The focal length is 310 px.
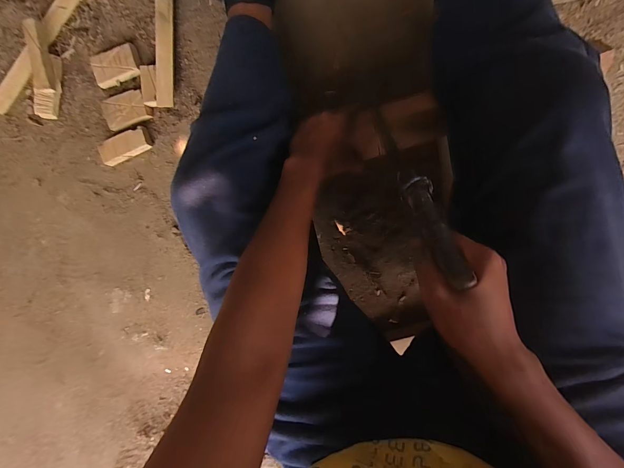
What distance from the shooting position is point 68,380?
753 millimetres

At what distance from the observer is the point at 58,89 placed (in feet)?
2.072

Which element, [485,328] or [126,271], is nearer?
[485,328]

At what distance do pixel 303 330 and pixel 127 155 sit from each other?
52.6cm

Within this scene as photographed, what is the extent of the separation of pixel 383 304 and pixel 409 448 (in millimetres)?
335

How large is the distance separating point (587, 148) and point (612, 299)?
5.37 inches

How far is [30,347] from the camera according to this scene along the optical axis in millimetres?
739

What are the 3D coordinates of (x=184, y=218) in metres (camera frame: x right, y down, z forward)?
(-0.140, -0.016, 0.344)

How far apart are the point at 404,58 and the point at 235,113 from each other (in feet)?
1.240

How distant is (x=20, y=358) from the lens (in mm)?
750

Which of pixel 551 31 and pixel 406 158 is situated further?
pixel 406 158

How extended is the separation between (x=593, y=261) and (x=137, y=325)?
0.757 metres

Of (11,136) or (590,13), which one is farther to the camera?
(11,136)

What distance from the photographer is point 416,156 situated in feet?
1.834

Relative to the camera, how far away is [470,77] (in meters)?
0.346

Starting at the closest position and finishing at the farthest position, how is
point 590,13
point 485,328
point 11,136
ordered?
point 485,328 < point 590,13 < point 11,136

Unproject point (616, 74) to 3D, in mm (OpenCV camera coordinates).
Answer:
(508, -267, 523)

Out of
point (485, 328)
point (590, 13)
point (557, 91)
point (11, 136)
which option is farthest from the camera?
point (11, 136)

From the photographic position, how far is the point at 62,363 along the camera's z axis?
2.438ft

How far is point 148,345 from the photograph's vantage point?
676 mm

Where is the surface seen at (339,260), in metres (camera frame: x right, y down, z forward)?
(0.053, 0.050, 0.597)

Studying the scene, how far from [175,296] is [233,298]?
18.70 inches

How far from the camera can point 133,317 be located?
676 millimetres
